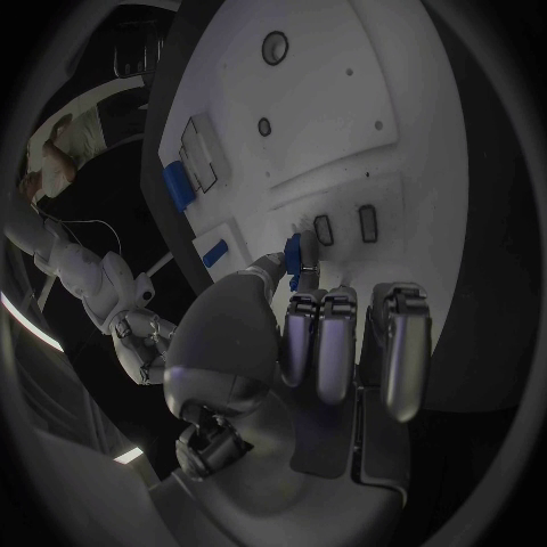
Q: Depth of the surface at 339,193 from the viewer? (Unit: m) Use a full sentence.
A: The surface at 339,193 appears at a camera distance of 0.101 meters.
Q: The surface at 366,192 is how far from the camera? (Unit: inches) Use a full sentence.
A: The distance from the camera to the surface at 366,192 is 3.5 inches.
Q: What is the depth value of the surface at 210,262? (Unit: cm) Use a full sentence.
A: Relative to the camera, the surface at 210,262 sits at a depth of 19.6 centimeters.
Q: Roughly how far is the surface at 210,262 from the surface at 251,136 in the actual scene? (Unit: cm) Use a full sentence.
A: The estimated distance from the surface at 251,136 to the surface at 210,262 is 13.5 centimeters.
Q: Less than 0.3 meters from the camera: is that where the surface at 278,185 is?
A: yep
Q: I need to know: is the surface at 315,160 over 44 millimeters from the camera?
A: yep
